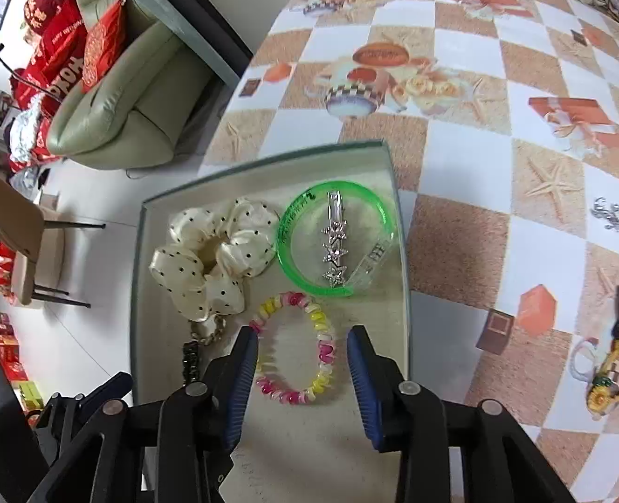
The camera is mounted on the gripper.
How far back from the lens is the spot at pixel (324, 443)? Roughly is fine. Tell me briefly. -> Approximately 16 cm.
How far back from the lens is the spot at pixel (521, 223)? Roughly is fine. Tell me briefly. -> Approximately 15 cm.
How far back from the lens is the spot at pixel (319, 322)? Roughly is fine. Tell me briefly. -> Approximately 17 cm.
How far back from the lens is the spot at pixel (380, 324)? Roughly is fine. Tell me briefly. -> Approximately 17 cm.
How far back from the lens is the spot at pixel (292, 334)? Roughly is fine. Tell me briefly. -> Approximately 18 cm.
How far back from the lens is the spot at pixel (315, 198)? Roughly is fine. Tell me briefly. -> Approximately 20 cm.
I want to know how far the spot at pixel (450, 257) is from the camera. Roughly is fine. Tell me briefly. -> Maybe 16 cm.
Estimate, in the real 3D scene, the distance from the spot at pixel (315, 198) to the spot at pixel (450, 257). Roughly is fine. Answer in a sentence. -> They're about 10 cm apart.
